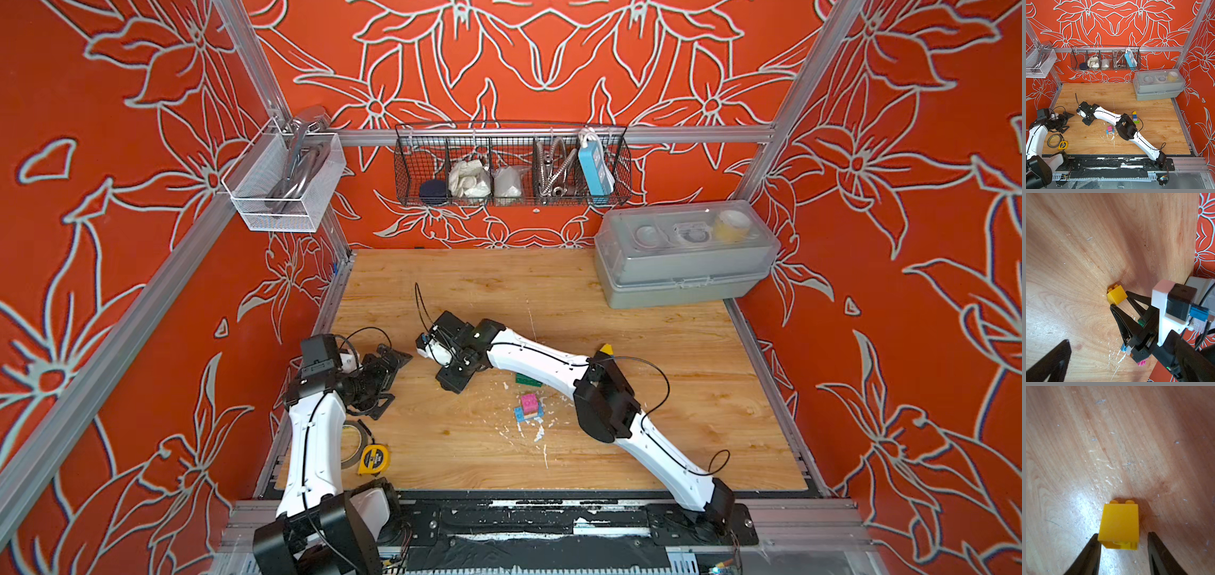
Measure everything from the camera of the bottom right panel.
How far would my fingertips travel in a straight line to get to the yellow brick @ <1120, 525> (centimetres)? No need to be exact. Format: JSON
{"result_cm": 2}
